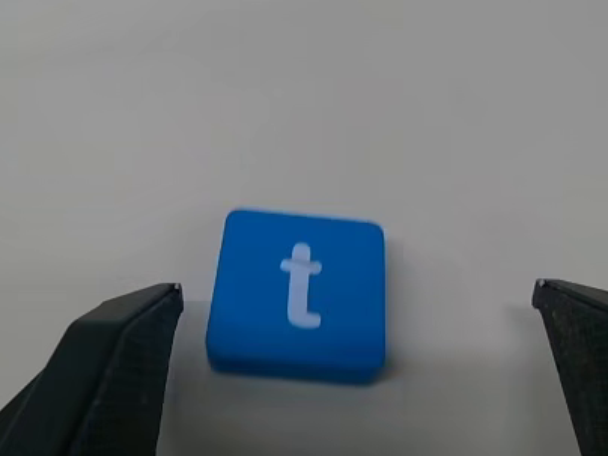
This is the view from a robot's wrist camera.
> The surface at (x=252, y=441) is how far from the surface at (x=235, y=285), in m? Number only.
0.029
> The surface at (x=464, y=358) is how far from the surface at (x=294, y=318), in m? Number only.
0.038
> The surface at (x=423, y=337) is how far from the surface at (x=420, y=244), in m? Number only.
0.022
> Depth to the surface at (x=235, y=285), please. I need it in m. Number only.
0.110
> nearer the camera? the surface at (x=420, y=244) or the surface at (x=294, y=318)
surface at (x=294, y=318)
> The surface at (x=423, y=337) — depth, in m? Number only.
0.123
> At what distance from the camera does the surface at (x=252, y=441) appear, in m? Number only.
0.108
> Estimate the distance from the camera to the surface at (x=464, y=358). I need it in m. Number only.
0.120
